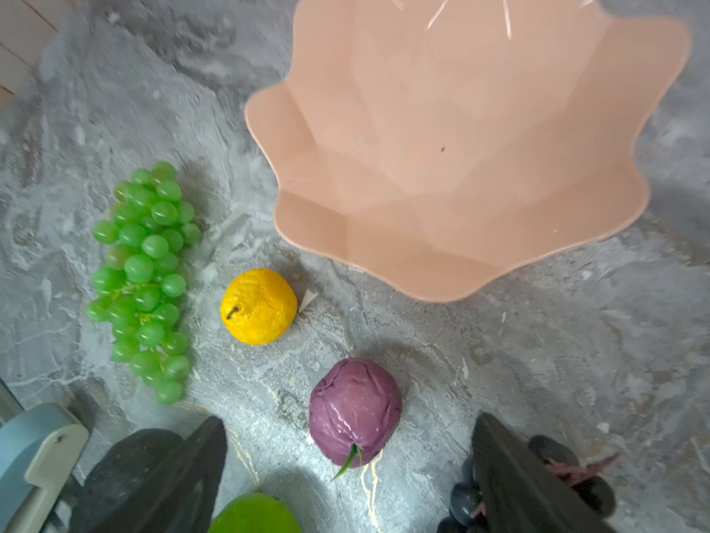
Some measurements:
### Please tell me the depth of the surface at 549,57 as seen from the camera. Give it in cm. No need to be exact. Tell me briefly.
Around 21 centimetres.

### distance from camera to the surface at 240,172? Give it in cm. No need to be exact. Tell me briefly.
29 centimetres from the camera.

### How far into the scene is the surface at 656,486, counting from the camera? Give it in cm. No need to be exact. Tell me briefly.
Estimated at 17 centimetres.

### distance from camera to the surface at 490,312? Give it in cm. No need to be exact. Tell me briefly.
Around 21 centimetres.

